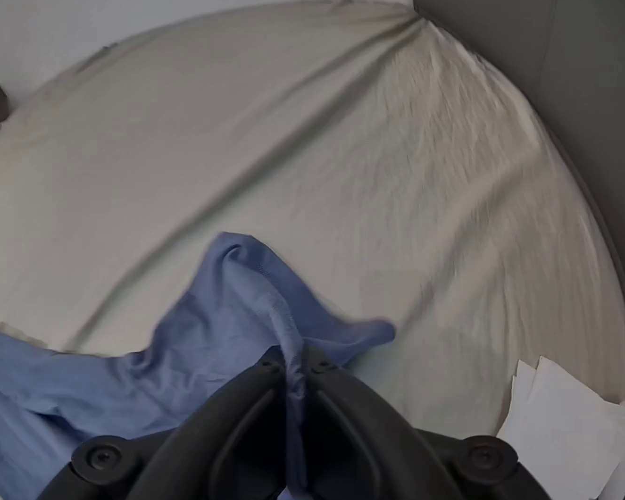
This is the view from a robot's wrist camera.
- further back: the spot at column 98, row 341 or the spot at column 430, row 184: The spot at column 430, row 184
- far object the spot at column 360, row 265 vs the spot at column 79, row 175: The spot at column 79, row 175
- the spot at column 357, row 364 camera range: 6.7 inches
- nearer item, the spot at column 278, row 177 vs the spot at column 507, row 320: The spot at column 507, row 320
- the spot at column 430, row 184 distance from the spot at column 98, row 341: 13.6 inches
